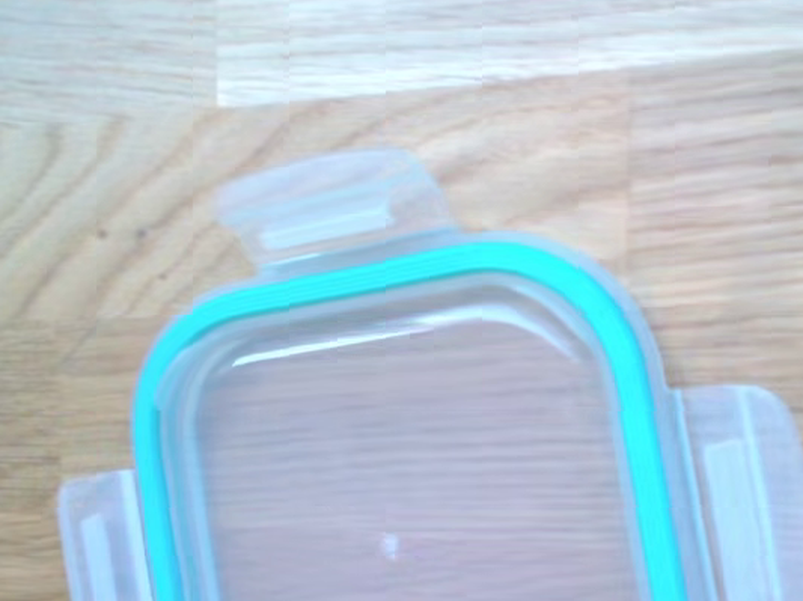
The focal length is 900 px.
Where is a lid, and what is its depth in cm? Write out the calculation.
Location: (416, 440)
Edges: (136, 401), (773, 401)
Size in pixels = 773 - 136 = 637 px
Actual size ≈ 14.6 cm
Distance from the camera = focal length × actual size / size in pixels = 900 × 14.6 / 637 = 20.6 cm
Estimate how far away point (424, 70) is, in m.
0.203
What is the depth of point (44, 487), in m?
0.237
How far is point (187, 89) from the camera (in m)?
0.221
